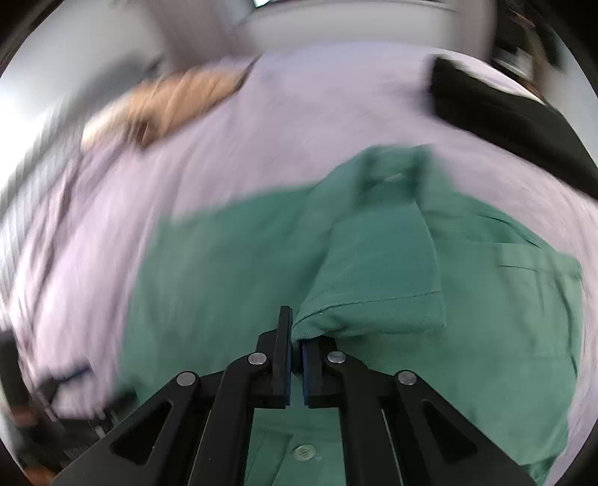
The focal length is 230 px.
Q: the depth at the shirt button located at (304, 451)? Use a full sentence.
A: From the lens, the shirt button located at (304, 451) is about 11.9 centimetres away.
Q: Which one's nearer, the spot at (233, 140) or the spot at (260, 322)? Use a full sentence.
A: Measured from the camera, the closer of the spot at (233, 140) and the spot at (260, 322) is the spot at (260, 322).
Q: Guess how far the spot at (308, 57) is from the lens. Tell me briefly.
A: The spot at (308, 57) sits 63.0 centimetres from the camera.
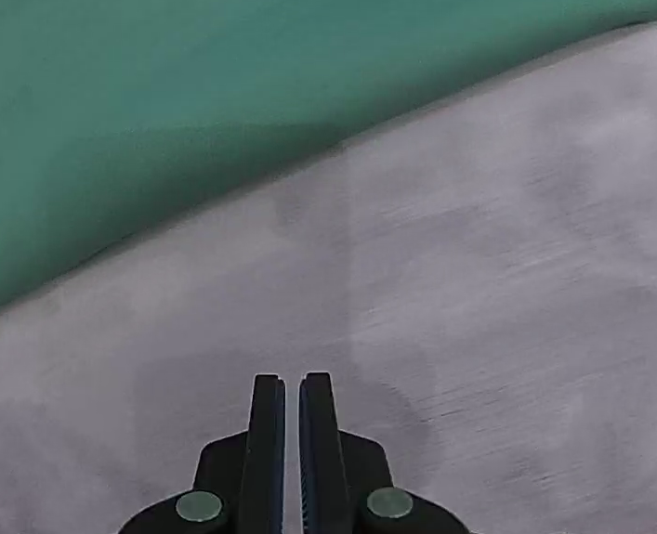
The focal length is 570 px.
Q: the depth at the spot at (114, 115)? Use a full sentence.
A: From the lens, the spot at (114, 115) is about 17.3 centimetres away.
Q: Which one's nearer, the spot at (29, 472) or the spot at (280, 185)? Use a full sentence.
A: Measured from the camera, the closer of the spot at (29, 472) and the spot at (280, 185) is the spot at (280, 185).
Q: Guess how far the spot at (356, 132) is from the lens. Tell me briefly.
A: The spot at (356, 132) sits 14.6 centimetres from the camera.
